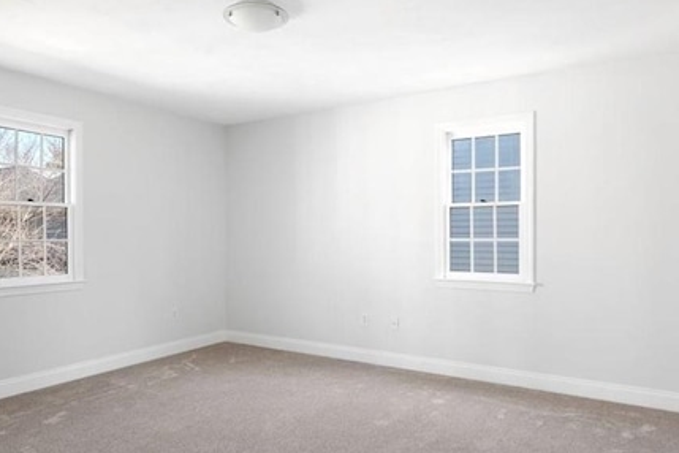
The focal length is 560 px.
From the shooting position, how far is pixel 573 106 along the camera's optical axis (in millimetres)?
4674

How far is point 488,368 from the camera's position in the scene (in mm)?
4958

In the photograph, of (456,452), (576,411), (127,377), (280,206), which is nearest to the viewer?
(456,452)

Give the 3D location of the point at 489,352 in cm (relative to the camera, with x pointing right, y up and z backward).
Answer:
(131, -111, -496)

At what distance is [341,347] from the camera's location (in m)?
5.81

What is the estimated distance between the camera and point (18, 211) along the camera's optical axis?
4540 millimetres

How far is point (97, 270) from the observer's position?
5.11 meters

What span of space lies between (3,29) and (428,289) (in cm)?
395

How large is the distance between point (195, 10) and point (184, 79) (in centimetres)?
148

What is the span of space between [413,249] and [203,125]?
2.86 meters

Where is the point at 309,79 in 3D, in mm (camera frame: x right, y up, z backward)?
(-268, 1253, -4884)

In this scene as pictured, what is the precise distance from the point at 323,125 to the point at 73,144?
249cm

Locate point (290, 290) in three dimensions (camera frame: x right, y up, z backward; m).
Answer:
(-0.55, -0.72, -6.19)

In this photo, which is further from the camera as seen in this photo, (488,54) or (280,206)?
(280,206)

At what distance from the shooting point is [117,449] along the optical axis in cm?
322

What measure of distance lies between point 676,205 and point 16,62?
5087mm

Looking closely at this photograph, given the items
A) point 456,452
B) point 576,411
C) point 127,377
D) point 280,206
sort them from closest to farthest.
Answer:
point 456,452, point 576,411, point 127,377, point 280,206

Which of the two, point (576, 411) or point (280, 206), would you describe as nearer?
point (576, 411)

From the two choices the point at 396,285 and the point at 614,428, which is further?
the point at 396,285

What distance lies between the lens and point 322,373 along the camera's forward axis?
519cm

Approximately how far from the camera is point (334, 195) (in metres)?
5.92

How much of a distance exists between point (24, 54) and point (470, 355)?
4.39 meters

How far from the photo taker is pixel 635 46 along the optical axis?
4188 millimetres
